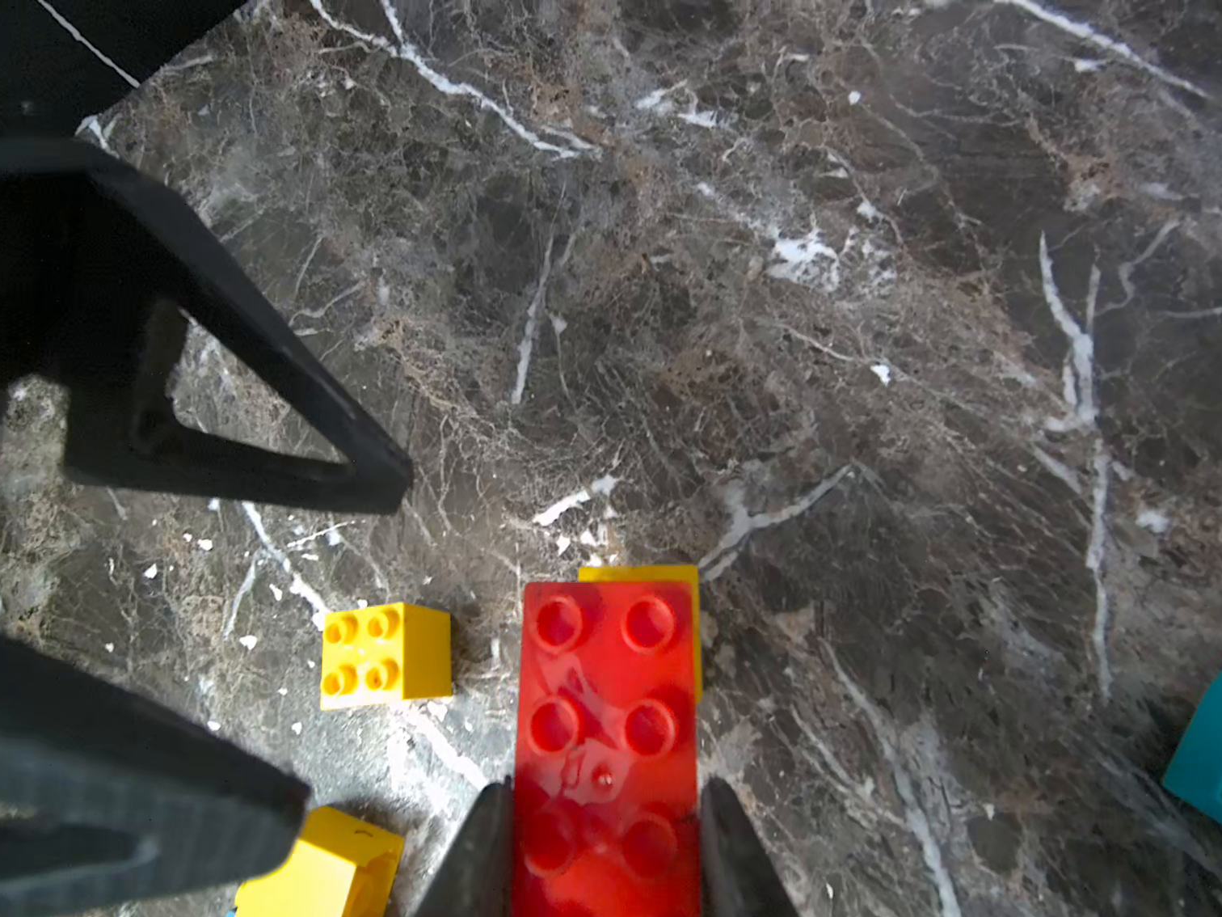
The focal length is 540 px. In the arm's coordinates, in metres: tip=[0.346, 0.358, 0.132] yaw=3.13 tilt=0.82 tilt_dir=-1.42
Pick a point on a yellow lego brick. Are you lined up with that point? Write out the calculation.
Yellow lego brick: at (385, 644)
Going straight down, the gripper lands at: (598, 809)
Error right in the picture: about -0.089 m
Error up in the picture: about 0.034 m
Picture right, in the arm's axes = (cos(yaw), sin(yaw)) = (cos(3.13), sin(3.13)) = (-1.000, 0.012)
Picture up, in the arm's axes = (-sin(yaw), cos(yaw)) = (-0.012, -1.000)
Move = error right * picture right + error up * picture up = -0.089 * (-1.000, 0.012) + 0.034 * (-0.012, -1.000) = (0.089, -0.035) m
New position = tip + move = (0.346, 0.358) + (0.089, -0.035) = (0.435, 0.323) m
Distance to move = sqrt(0.089^2 + (-0.035)^2) = 0.096 m
Lined up (within 0.02 m)? 0.096 >= 0.02, so no
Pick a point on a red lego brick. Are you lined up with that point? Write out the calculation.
Red lego brick: at (605, 874)
Going straight down, the gripper lands at: (598, 809)
Error right in the picture: about 0.003 m
Error up in the picture: about -0.008 m
Picture right, in the arm's axes = (cos(yaw), sin(yaw)) = (cos(3.13), sin(3.13)) = (-1.000, 0.012)
Picture up, in the arm's axes = (-sin(yaw), cos(yaw)) = (-0.012, -1.000)
Move = error right * picture right + error up * picture up = 0.003 * (-1.000, 0.012) + (-0.008) * (-0.012, -1.000) = (-0.003, 0.008) m
New position = tip + move = (0.346, 0.358) + (-0.003, 0.008) = (0.343, 0.366) m
Distance to move = sqrt((-0.003)^2 + 0.008^2) = 0.009 m
Lined up (within 0.02 m)? 0.009 < 0.02, so yes
